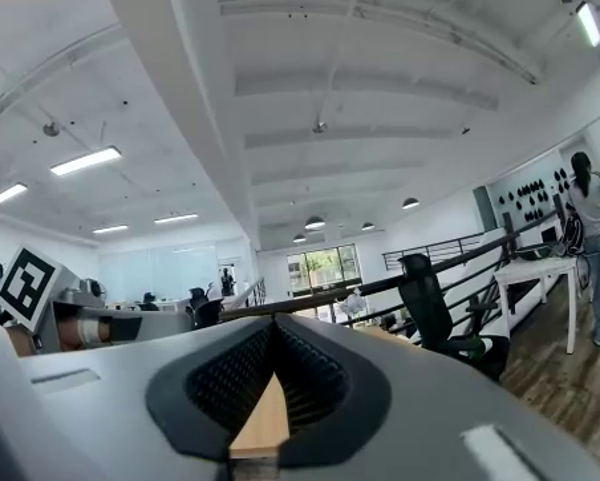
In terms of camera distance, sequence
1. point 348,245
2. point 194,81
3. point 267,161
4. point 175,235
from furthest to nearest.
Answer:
point 348,245 → point 175,235 → point 267,161 → point 194,81

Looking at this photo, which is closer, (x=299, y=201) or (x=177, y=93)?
(x=177, y=93)

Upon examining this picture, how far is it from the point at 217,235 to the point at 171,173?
8.074 feet

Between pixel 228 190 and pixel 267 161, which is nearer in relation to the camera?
pixel 228 190

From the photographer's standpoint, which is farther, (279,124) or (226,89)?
(279,124)

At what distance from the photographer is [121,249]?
199.06 inches

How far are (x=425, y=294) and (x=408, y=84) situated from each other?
3.40 meters

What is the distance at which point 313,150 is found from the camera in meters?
4.31

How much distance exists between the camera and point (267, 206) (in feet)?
21.31

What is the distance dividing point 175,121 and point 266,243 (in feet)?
21.40

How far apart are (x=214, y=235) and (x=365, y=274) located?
5658mm

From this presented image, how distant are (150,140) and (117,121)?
705 millimetres

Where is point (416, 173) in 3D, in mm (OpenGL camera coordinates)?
(4045, 2214, -6273)

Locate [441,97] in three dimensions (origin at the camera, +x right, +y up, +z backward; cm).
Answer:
(270.4, 253.4, -281.7)

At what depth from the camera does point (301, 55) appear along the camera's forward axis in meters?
1.95

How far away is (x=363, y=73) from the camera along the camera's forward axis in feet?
7.86

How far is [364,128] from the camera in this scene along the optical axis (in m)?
3.96

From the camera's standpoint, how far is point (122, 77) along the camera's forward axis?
4.722 feet

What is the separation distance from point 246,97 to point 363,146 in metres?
3.10

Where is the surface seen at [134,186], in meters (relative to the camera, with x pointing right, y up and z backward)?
(-4.109, 1.274, -3.924)

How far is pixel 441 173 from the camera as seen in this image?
17.661ft

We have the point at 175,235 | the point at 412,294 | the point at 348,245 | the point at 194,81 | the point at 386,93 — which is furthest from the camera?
the point at 348,245

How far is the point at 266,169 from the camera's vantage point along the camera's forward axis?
4.66 meters
